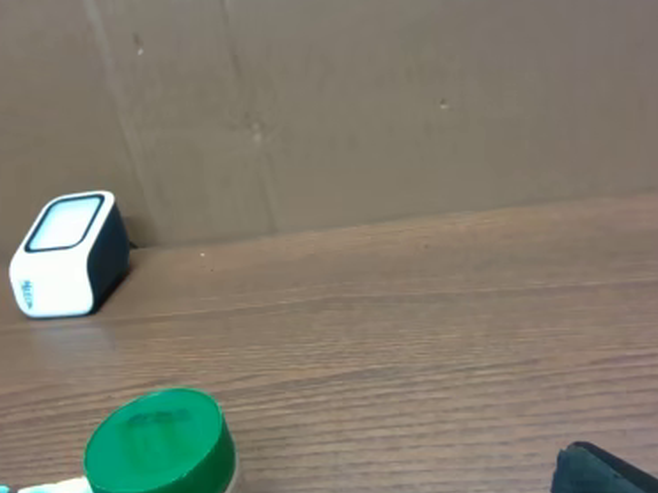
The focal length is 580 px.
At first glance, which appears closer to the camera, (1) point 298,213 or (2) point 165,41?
(2) point 165,41

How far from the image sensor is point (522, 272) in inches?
19.46

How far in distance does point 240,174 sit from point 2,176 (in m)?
0.306

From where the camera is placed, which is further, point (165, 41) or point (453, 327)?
point (165, 41)

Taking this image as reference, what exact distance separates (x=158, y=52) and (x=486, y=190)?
367mm

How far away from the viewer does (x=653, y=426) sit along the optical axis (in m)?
0.326

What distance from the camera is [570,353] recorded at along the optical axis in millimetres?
391

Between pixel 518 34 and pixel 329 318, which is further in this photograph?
pixel 518 34

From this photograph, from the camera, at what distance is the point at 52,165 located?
65.9 cm

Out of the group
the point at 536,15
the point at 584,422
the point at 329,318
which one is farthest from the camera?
the point at 536,15

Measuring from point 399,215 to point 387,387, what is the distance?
279 millimetres

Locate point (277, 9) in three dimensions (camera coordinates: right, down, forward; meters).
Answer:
(-0.050, -0.227, 0.552)

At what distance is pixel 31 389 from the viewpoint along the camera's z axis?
17.77 inches

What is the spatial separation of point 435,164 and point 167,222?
31.4cm

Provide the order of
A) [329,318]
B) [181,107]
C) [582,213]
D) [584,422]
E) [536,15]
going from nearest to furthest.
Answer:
[584,422] < [329,318] < [536,15] < [582,213] < [181,107]

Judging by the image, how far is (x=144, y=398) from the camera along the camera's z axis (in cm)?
28.0

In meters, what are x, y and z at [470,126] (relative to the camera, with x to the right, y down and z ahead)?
(0.138, -0.118, 0.581)

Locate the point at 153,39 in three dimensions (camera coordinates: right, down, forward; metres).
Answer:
(-0.180, -0.212, 0.578)

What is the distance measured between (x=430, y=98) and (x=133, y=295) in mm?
356

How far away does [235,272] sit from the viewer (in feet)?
1.922

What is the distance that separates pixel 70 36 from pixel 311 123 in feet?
0.887

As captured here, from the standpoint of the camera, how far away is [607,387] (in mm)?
357

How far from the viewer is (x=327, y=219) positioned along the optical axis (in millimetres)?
645
